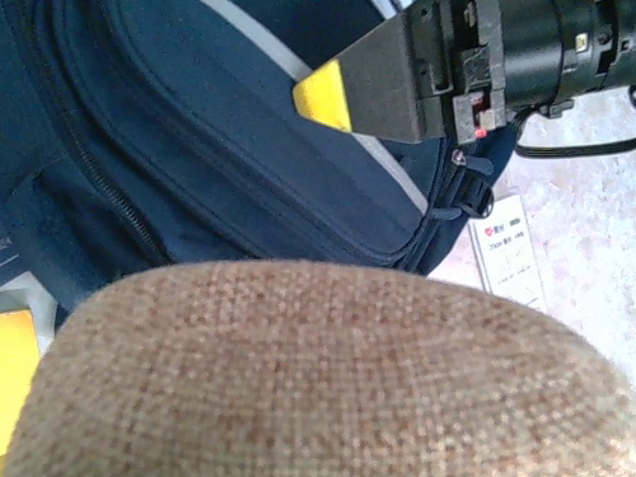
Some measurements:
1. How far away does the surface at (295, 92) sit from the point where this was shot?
Its depth is about 26.1cm.
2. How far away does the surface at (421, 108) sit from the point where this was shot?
Its depth is about 24.0cm.
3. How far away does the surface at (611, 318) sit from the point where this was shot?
Its depth is about 58.7cm.
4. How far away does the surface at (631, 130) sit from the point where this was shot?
Its depth is about 65.1cm.
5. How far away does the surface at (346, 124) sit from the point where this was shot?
Its depth is about 24.7cm.
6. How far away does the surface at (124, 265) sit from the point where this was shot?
Its depth is about 22.9cm.
